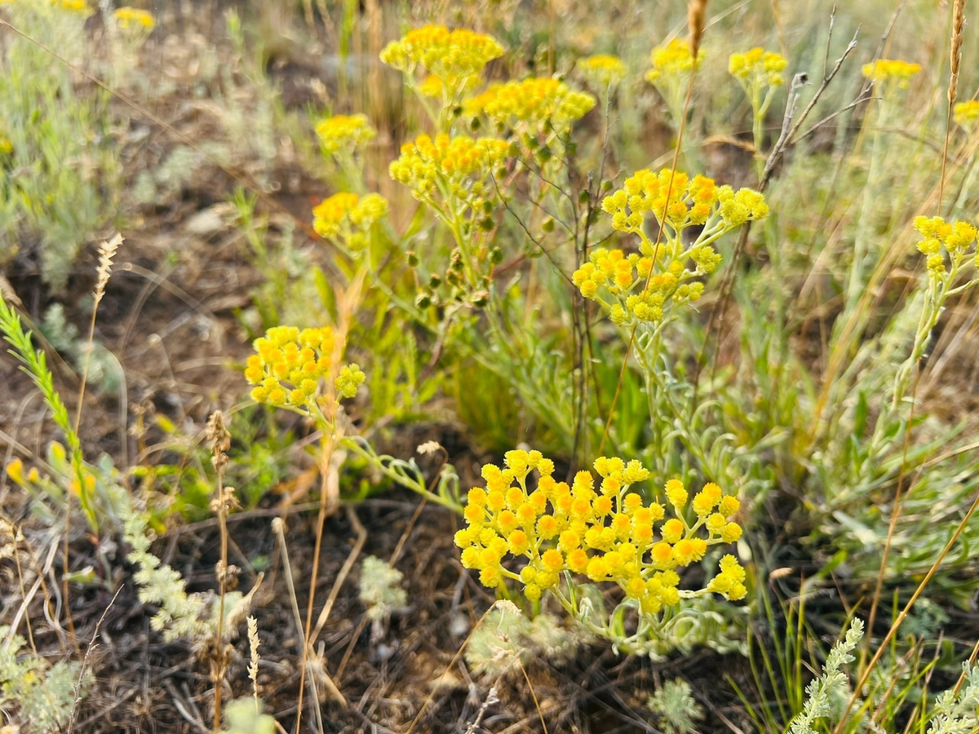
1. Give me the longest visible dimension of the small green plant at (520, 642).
Maybe 3.7 centimetres.
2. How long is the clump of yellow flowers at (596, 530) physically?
About 6.1 centimetres, I think.
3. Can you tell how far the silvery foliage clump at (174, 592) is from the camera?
The camera is 26.3 centimetres from the silvery foliage clump at (174, 592).
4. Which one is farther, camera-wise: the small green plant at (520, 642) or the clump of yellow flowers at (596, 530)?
Looks like the small green plant.
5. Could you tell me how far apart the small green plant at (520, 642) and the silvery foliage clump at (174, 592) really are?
10.3 centimetres or so.
